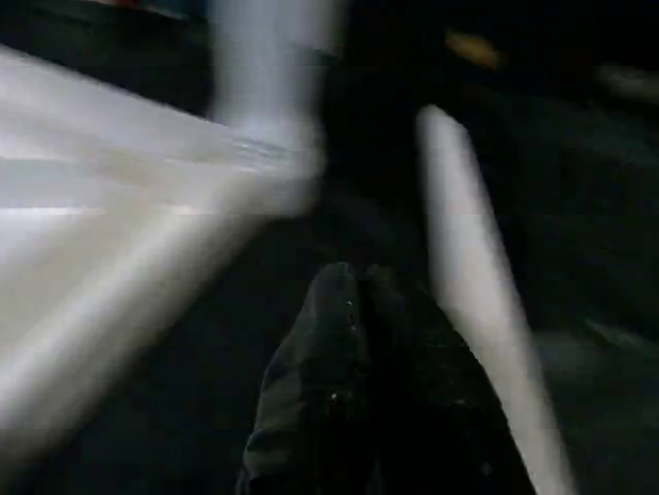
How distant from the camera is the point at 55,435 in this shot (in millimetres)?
156

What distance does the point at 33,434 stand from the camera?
15.5cm

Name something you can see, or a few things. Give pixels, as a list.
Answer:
- loose leg (475, 279)

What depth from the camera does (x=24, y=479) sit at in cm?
14.4

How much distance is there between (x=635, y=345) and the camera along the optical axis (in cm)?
21.6
